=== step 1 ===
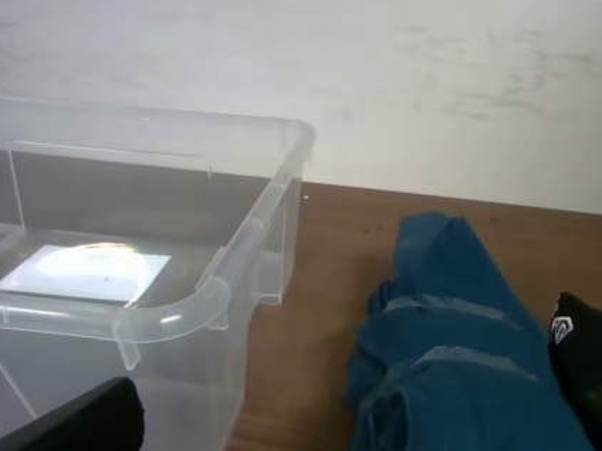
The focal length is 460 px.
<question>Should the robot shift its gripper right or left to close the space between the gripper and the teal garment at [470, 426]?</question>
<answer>right</answer>
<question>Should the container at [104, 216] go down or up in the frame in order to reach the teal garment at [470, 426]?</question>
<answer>down</answer>
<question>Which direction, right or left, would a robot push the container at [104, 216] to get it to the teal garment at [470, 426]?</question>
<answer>right</answer>
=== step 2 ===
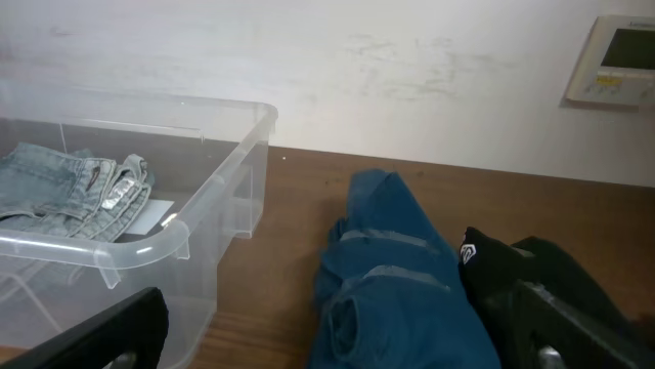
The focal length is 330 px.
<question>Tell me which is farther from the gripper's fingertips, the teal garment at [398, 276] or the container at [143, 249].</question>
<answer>the teal garment</answer>
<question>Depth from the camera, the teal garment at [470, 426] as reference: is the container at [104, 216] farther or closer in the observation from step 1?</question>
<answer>farther</answer>
